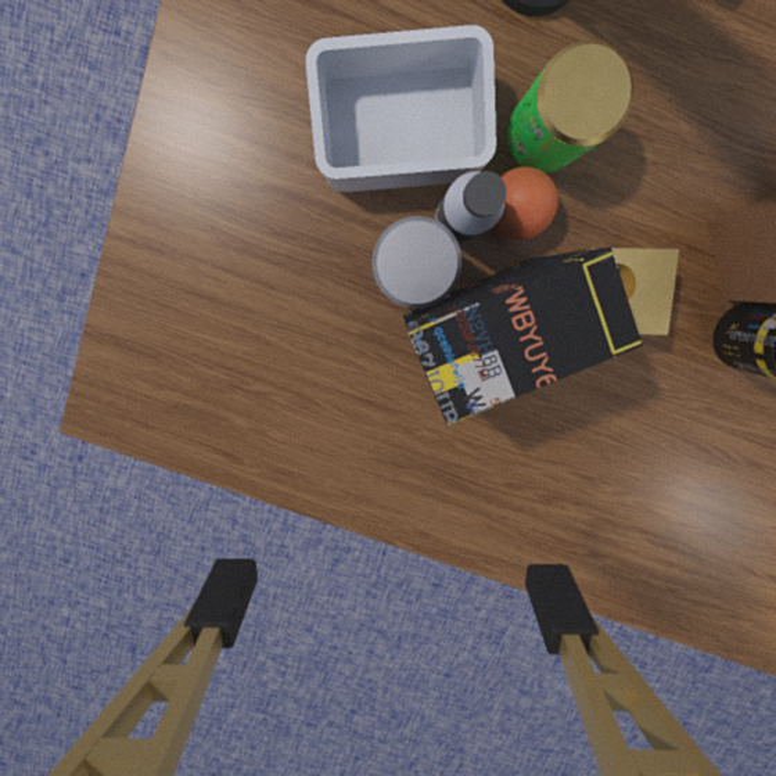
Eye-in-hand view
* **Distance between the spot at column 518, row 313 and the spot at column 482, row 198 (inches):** 4
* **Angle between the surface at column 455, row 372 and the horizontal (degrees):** 0
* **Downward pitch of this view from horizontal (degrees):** 78
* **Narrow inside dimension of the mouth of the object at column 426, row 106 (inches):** 4
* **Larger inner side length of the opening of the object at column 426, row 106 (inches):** 5
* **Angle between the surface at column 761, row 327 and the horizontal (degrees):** 90
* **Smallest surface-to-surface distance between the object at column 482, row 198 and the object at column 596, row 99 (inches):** 2
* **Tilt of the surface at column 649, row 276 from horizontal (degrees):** 0
